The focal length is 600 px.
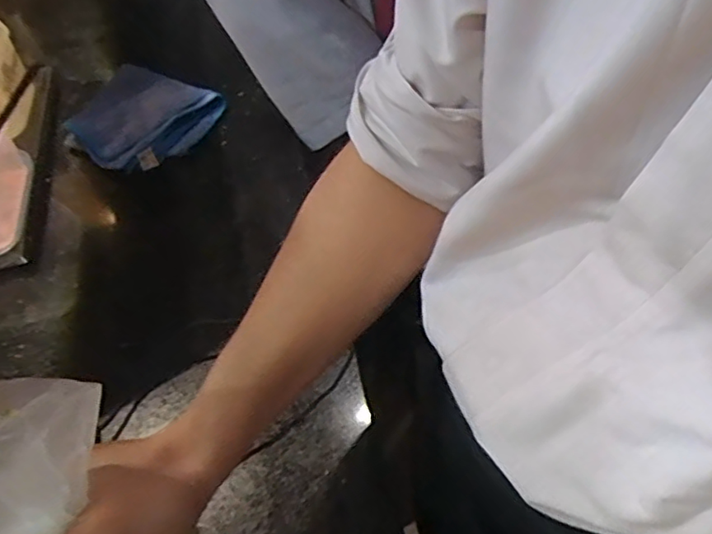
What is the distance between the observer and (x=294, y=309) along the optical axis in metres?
0.342

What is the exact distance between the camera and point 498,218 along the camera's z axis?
278 mm

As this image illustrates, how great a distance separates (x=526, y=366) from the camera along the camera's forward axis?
0.269 metres

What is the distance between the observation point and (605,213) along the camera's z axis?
0.797 feet

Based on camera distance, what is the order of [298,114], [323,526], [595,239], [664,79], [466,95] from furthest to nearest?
1. [298,114]
2. [323,526]
3. [466,95]
4. [595,239]
5. [664,79]

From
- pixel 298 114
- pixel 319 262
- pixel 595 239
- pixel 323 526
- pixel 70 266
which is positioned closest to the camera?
pixel 595 239

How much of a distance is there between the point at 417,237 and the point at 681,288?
17.5 centimetres

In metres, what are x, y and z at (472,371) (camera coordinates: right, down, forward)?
(0.057, 0.051, 0.289)

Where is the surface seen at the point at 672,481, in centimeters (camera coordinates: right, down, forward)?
(11.3, 7.7, 21.0)

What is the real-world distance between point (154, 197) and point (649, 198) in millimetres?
562

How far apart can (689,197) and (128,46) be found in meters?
0.955

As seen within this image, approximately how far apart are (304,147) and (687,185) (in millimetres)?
567

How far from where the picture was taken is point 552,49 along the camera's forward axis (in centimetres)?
24.3

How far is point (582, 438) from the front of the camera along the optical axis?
0.245m

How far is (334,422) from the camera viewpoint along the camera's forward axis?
19.63 inches

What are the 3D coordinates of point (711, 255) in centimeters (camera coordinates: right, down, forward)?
(11.9, -0.4, 19.6)

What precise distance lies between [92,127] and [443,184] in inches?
20.28

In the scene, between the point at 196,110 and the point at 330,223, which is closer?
the point at 330,223

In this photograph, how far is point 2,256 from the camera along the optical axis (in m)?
0.620

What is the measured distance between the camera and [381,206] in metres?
0.356

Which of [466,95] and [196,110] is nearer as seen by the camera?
[466,95]

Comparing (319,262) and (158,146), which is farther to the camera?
(158,146)

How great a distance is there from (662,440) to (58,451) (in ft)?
0.799
